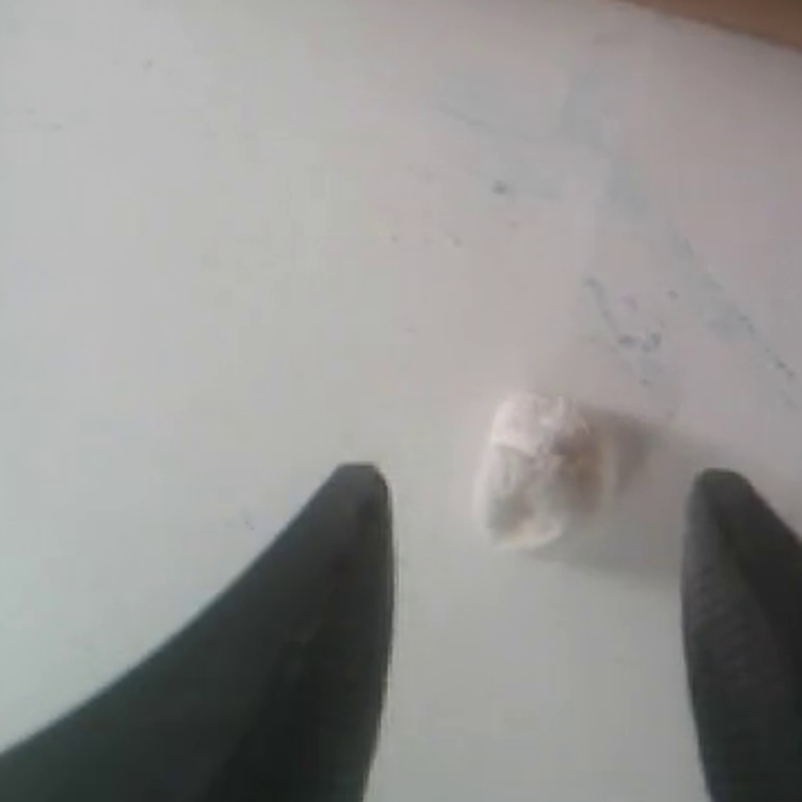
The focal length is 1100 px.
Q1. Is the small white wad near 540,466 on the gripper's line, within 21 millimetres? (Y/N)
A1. Y.

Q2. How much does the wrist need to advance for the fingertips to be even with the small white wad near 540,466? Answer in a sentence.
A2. Looking down the gripper's axis, the fingertips are behind the small white wad near 540,466 by 1.3 inches.

